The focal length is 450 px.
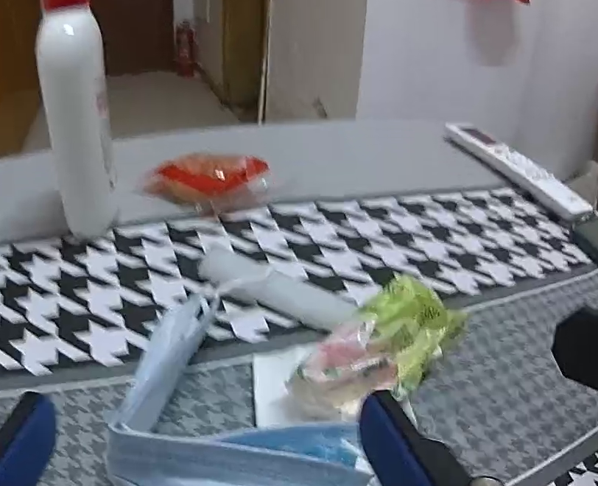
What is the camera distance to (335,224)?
322mm

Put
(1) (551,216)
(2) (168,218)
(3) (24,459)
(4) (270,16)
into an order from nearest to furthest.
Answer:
(3) (24,459) → (2) (168,218) → (1) (551,216) → (4) (270,16)

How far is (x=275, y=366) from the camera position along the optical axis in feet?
0.686

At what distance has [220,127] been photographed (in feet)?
8.215

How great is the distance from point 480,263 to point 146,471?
258 mm

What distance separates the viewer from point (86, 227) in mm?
270

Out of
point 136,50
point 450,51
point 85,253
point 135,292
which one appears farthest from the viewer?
point 136,50

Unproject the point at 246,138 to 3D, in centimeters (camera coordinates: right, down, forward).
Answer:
(-4.9, -10.2, 43.5)

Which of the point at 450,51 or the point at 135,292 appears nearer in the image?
the point at 135,292

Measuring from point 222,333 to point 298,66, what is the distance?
1.646 m

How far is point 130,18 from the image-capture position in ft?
10.351

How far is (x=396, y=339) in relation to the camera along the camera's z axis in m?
0.187

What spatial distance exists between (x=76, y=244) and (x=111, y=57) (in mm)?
3621

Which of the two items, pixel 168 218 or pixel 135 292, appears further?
pixel 168 218

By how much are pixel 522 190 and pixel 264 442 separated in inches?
15.32

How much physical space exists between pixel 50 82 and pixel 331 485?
24.2 centimetres

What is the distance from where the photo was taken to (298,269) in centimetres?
27.6

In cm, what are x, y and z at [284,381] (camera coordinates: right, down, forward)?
(-0.5, 6.3, 20.1)

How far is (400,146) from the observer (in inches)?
18.31

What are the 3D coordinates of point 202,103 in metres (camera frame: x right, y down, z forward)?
(-0.599, -0.918, 2.821)

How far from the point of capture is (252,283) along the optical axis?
9.67 inches

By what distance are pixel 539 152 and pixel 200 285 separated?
76.72 inches
